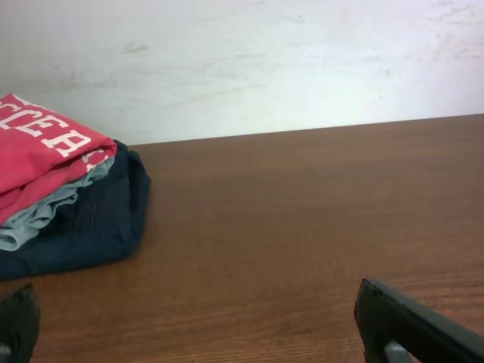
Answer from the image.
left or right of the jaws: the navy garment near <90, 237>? That's left.
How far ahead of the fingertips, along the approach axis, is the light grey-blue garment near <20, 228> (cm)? Estimated 19.3 centimeters.
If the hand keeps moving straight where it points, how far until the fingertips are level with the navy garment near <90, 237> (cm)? Looks like 20.5 centimeters.
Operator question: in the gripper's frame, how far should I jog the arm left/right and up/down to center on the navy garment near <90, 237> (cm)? The alignment correction needed for the navy garment near <90, 237> in the tool frame is 11.2 centimeters left and 12.6 centimeters down.
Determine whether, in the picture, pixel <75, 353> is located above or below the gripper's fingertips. In the picture, pixel <75, 353> is below the gripper's fingertips.
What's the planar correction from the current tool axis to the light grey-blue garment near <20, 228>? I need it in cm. Move the gripper 17.4 centimeters left and 10.7 centimeters down.
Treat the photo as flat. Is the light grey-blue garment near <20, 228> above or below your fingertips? In the photo, the light grey-blue garment near <20, 228> is above the fingertips.
